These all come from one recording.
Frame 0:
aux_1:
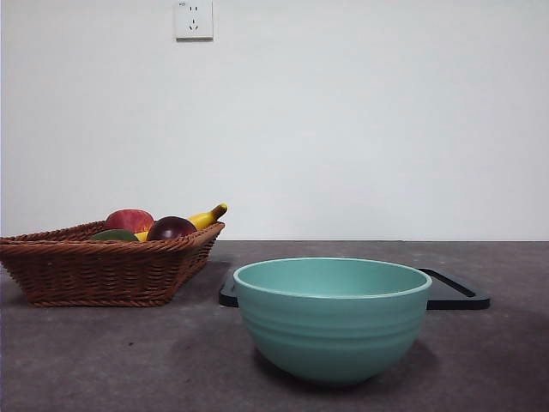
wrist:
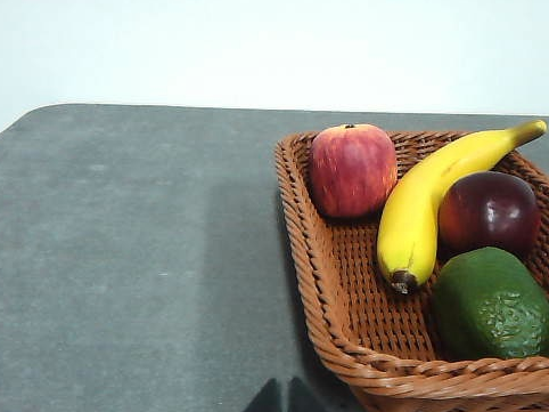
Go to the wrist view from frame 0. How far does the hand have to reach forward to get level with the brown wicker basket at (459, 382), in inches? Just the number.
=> 2.8
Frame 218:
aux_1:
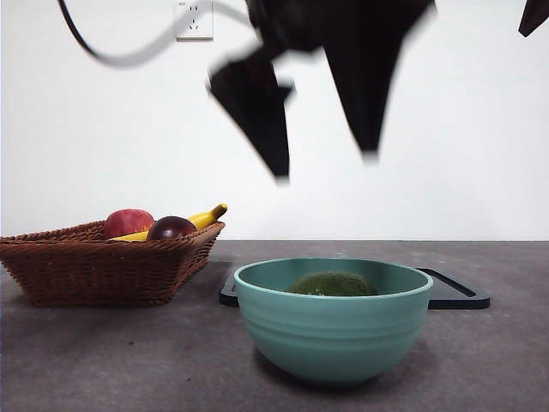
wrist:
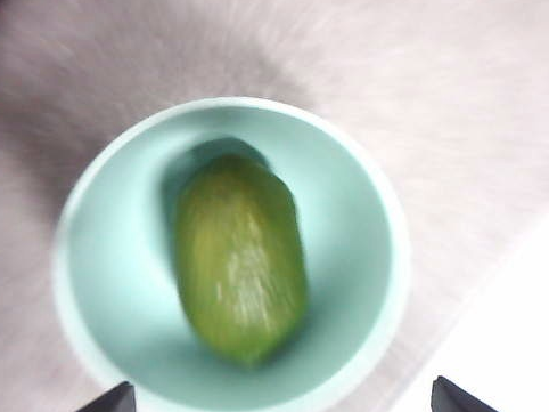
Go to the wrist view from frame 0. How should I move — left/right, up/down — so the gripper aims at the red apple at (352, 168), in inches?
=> 1.9 to the right, 0.3 up
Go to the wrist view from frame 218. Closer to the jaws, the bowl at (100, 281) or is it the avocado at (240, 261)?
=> avocado
